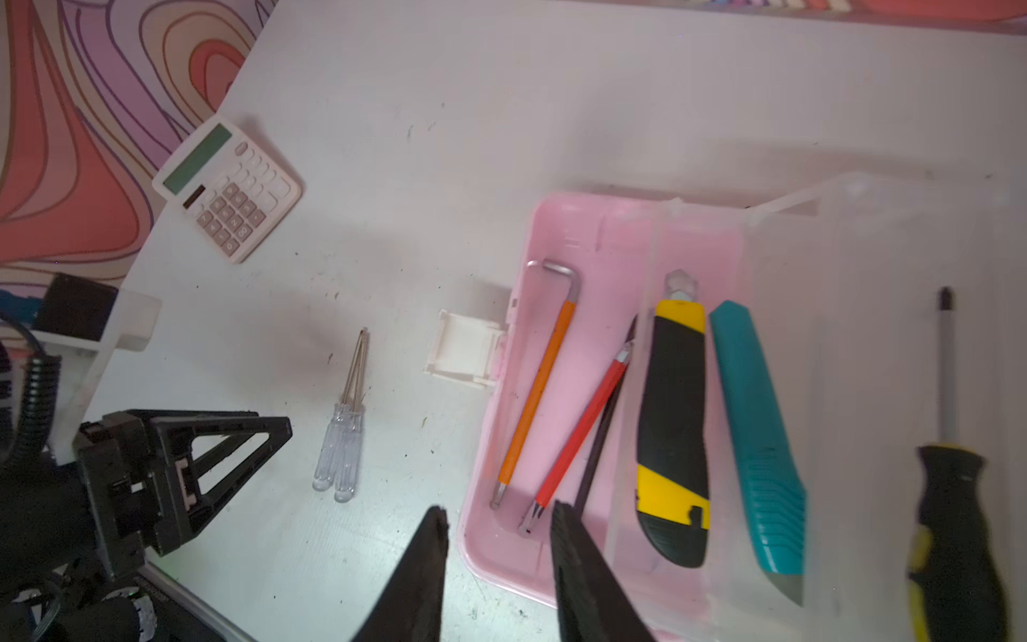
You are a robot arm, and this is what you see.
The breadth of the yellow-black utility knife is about 1.5 inches.
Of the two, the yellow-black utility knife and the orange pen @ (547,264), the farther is the orange pen.
